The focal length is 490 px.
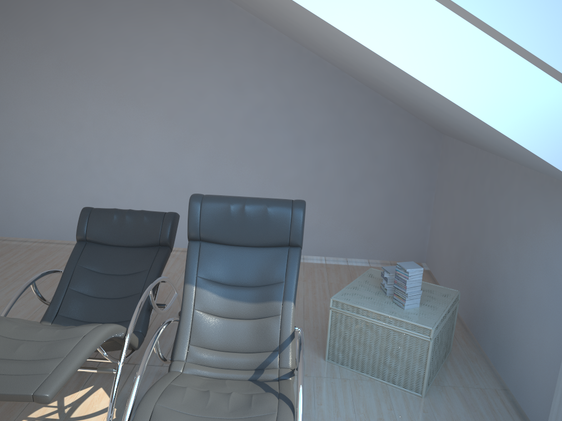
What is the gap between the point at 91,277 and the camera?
3.49 metres

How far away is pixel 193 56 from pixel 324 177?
6.16 ft

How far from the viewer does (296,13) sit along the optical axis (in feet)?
8.72

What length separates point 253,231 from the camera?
3072 mm

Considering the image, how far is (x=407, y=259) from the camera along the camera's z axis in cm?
560

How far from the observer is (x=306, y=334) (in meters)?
3.99

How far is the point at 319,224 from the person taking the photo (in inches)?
218

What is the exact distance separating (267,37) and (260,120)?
84 cm

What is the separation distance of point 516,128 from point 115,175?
4.32 metres

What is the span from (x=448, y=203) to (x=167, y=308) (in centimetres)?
291

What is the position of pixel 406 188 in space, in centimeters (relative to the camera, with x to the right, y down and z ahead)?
(138, -24, 539)

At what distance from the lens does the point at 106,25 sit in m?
5.08

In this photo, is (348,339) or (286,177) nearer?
(348,339)

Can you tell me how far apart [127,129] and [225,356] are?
334cm

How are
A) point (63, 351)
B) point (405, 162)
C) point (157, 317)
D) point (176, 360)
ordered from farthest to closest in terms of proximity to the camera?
point (405, 162) → point (157, 317) → point (176, 360) → point (63, 351)

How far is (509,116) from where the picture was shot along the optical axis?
235 cm

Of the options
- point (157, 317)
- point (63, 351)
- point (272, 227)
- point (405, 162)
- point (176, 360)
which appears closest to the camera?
point (63, 351)

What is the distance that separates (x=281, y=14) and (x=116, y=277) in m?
2.14

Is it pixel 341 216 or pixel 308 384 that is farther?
pixel 341 216

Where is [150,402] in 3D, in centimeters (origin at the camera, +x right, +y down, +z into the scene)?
(-59, 87, 222)

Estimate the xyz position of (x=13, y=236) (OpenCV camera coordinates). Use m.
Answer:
(-3.12, 0.30, 5.74)

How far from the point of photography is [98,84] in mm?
5242

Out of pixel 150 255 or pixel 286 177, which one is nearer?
pixel 150 255
